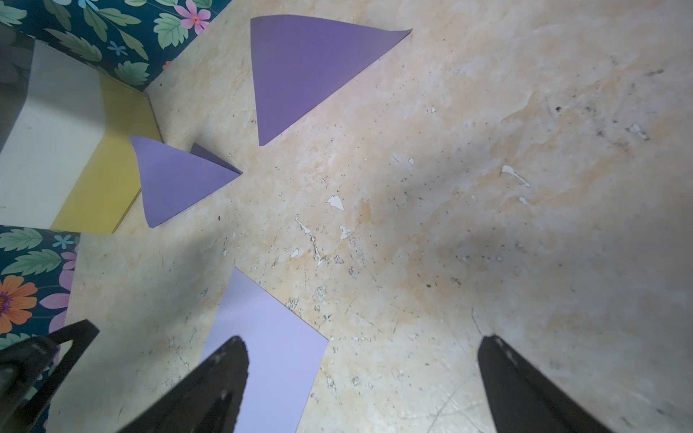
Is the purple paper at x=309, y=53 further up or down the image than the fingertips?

Up.

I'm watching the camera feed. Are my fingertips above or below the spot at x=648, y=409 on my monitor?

Above.

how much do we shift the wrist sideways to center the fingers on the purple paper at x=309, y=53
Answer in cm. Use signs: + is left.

4.5

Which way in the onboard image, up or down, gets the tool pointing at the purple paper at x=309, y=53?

up

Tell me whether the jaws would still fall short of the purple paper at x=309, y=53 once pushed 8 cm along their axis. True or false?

True.

